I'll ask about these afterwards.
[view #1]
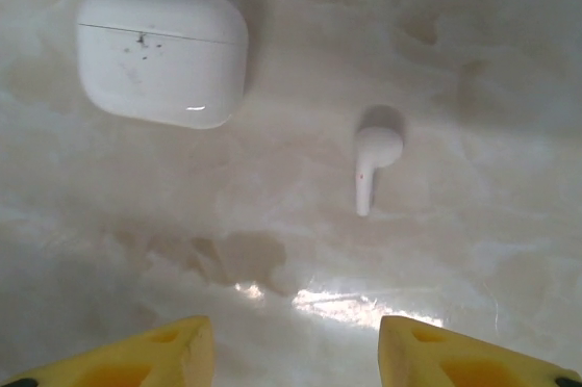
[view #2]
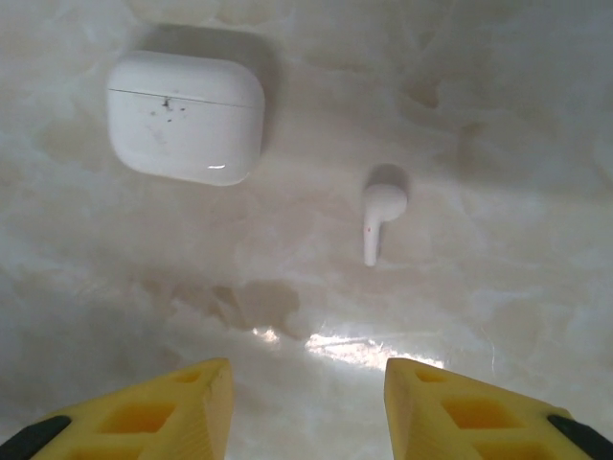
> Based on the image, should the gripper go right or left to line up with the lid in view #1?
left
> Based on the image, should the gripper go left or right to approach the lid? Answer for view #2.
left
